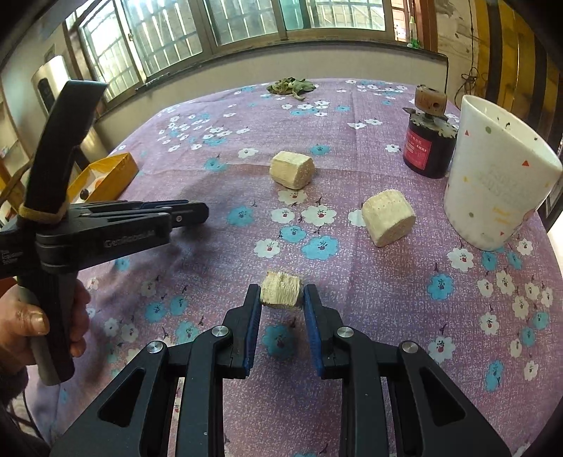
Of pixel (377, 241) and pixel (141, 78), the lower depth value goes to pixel (377, 241).
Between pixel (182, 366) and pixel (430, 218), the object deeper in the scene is pixel (430, 218).
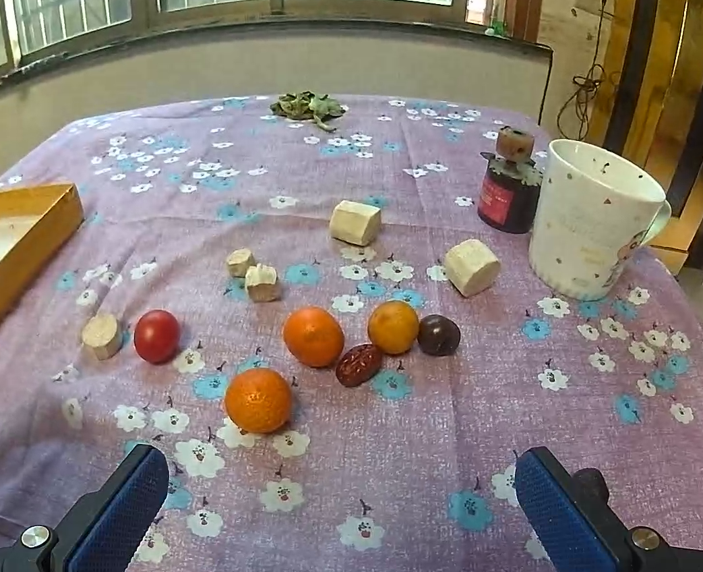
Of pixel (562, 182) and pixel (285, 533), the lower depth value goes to pixel (285, 533).
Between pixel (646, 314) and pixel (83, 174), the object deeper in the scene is pixel (83, 174).
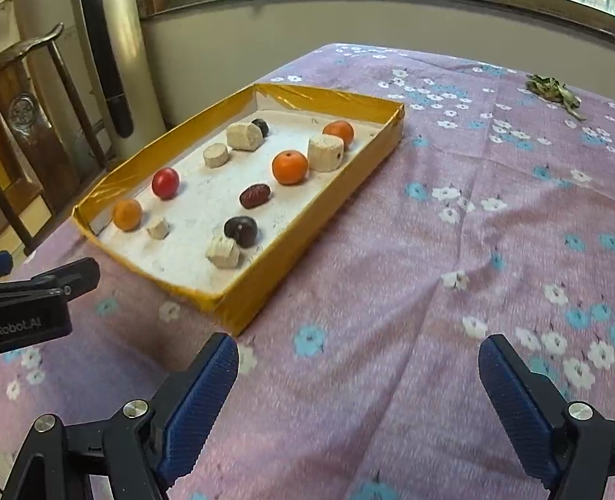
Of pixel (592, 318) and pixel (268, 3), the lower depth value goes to pixel (592, 318).
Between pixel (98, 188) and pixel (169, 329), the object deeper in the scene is pixel (98, 188).
